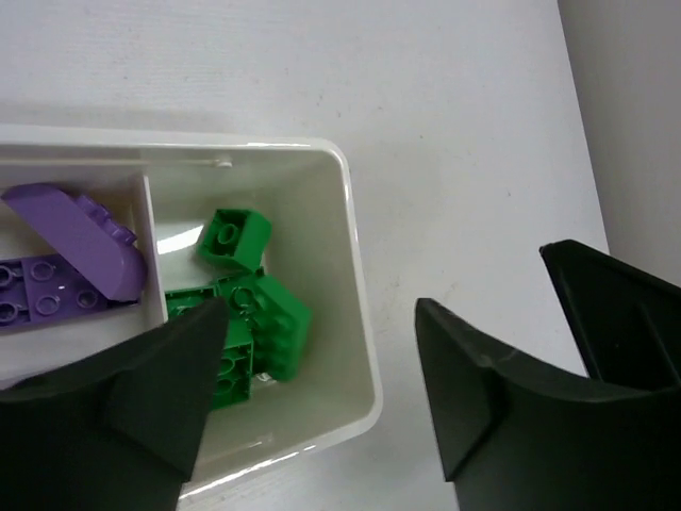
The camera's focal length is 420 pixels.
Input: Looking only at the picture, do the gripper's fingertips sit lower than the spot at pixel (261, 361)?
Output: No
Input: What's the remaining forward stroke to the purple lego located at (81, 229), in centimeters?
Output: 3.9 cm
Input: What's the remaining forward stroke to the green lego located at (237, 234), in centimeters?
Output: 7.5 cm
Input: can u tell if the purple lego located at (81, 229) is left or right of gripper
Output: Left
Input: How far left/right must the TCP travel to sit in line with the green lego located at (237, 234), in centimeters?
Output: Left by 5.2 cm
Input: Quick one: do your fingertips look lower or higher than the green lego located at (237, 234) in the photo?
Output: Lower
